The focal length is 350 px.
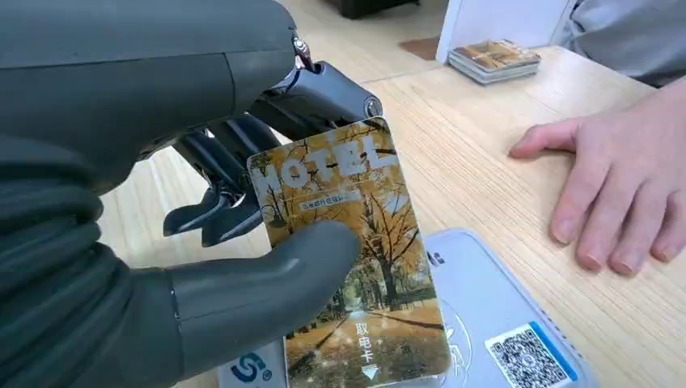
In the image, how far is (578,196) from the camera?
7.88 inches

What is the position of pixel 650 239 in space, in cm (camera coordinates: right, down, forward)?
(16.2, 2.4, 18.4)

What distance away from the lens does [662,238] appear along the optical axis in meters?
0.19

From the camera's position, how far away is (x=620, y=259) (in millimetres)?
175

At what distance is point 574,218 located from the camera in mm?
194

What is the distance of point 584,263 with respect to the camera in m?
0.18

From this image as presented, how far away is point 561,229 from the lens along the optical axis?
191 mm

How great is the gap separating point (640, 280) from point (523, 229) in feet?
0.19

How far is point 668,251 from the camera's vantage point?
0.18m

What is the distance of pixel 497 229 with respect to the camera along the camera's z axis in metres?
0.19

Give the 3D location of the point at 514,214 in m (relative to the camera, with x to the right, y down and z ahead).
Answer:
(0.097, 0.011, 0.202)

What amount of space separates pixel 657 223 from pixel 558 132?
0.08 meters

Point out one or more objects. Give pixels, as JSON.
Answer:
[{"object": "card", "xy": [387, 279]}]
